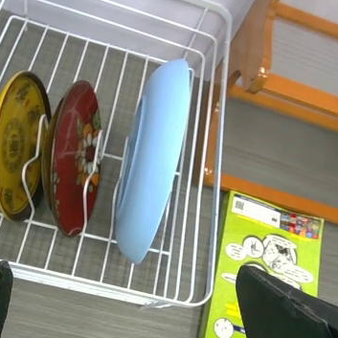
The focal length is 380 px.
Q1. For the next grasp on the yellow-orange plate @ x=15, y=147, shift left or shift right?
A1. Left.

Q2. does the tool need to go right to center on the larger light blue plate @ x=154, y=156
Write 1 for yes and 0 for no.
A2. 1

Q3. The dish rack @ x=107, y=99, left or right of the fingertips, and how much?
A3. 3.3 cm left.

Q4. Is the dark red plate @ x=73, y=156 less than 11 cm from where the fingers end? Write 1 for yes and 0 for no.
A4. 0

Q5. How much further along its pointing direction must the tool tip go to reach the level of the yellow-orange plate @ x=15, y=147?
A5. 21.2 cm.

